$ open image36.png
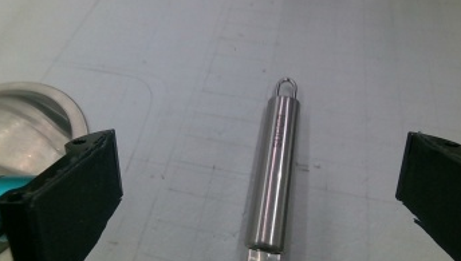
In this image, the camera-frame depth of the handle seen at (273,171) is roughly 17.3 cm.
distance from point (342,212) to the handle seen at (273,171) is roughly 4.7 cm
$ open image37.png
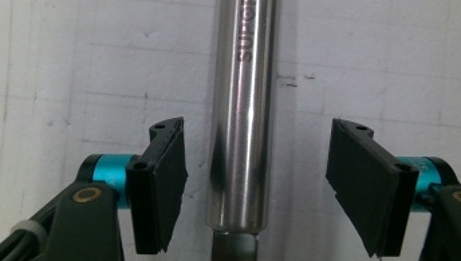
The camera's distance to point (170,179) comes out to 7.9 cm.
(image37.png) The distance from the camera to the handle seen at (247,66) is 10.5 cm.
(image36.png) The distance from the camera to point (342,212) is 17.2 cm.
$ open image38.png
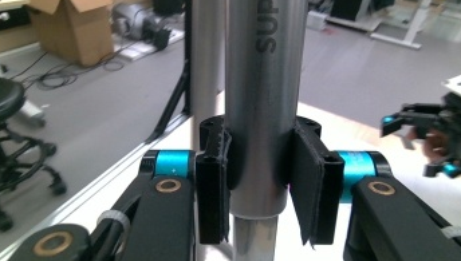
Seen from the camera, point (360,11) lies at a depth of 337.5 cm.
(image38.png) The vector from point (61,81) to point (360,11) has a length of 320.4 cm.
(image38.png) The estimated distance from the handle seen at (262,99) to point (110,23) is 233.7 cm.
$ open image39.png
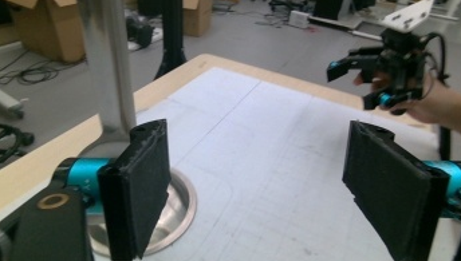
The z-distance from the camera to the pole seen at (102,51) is 24.3 cm.
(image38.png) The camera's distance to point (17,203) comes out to 115.3 cm.
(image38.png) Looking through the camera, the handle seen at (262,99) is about 7.9 cm away.
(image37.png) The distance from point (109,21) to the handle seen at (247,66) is 6.0 cm.
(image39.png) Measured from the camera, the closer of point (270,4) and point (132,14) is point (132,14).
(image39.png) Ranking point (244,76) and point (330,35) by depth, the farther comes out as point (330,35).
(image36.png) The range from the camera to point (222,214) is 17.4 cm.
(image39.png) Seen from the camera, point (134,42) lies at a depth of 242.9 cm.
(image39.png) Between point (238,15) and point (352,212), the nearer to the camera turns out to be point (352,212).
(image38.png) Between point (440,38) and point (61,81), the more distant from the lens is point (440,38).
